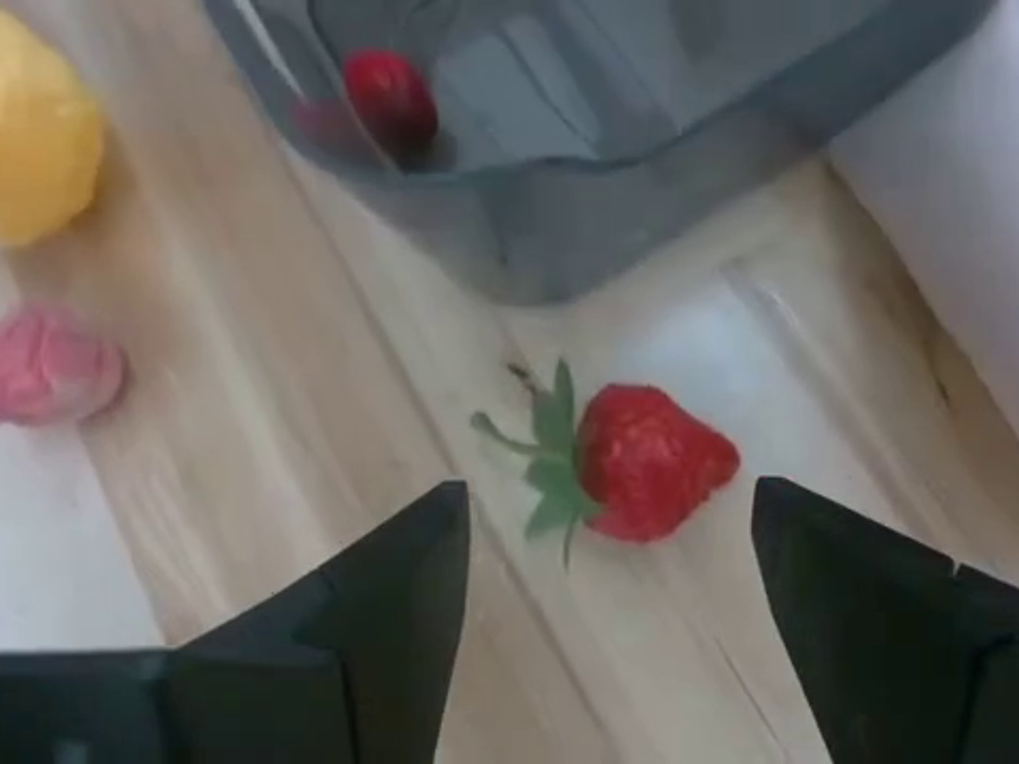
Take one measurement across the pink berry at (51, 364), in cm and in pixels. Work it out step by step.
Physical size ≈ 2.6 cm
Endpoints: (36, 424), (64, 313)
Size in the image = √((64 − 36)² + (424 − 313)²) = 114 px
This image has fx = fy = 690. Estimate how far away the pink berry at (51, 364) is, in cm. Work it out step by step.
Distance = focal length × physical size / size in the image = 690 × 2.6 / 114 = 15.7 cm
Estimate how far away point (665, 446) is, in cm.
13.9
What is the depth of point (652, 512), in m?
0.141
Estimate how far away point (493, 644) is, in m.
0.152
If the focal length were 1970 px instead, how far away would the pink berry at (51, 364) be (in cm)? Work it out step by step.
Distance = focal length × physical size / size in the image = 1970 × 2.6 / 114 = 44.9 cm
